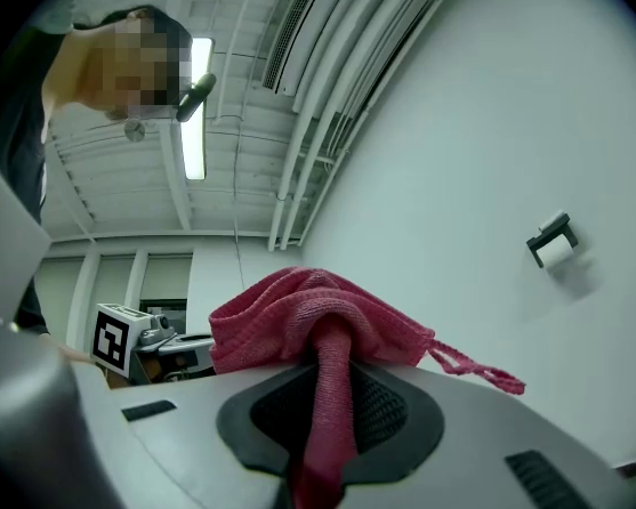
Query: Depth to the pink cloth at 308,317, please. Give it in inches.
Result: 3.8 inches
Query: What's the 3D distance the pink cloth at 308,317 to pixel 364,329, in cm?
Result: 3.5 centimeters
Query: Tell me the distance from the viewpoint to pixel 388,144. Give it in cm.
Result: 102.9 centimeters
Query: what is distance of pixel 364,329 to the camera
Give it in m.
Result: 0.097 meters
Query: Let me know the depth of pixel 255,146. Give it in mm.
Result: 1598 millimeters
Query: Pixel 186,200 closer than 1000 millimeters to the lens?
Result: nope
